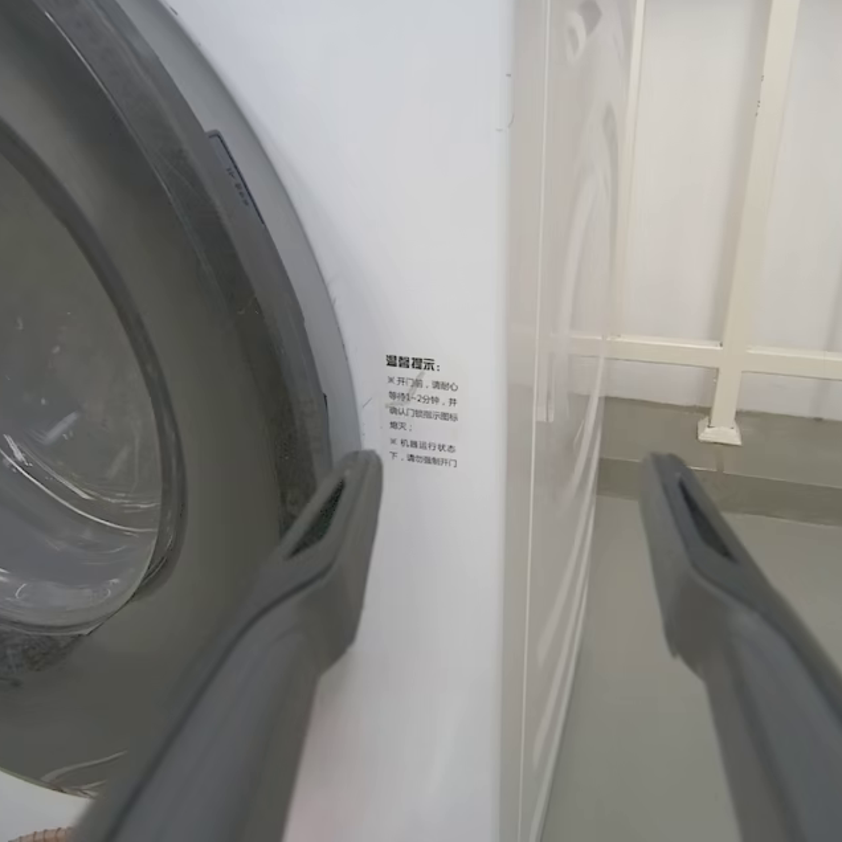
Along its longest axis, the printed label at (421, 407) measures 4.6 cm.
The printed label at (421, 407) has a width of 3.0 cm.
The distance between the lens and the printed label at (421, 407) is 25.8 cm.
